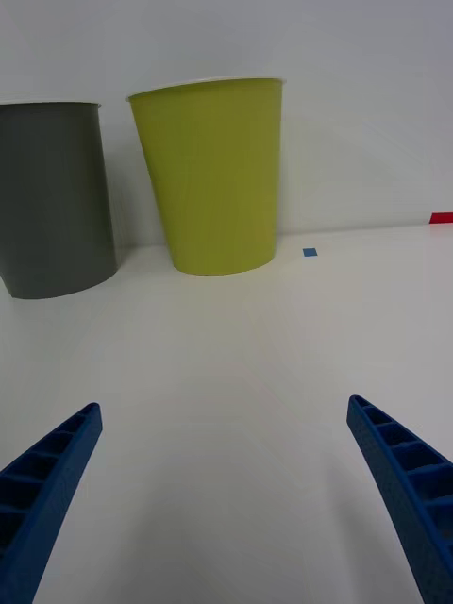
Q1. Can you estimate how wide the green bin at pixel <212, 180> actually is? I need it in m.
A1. roughly 0.170m

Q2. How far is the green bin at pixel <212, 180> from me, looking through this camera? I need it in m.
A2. roughly 0.445m

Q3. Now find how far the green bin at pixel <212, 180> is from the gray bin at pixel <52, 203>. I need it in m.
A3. roughly 0.196m

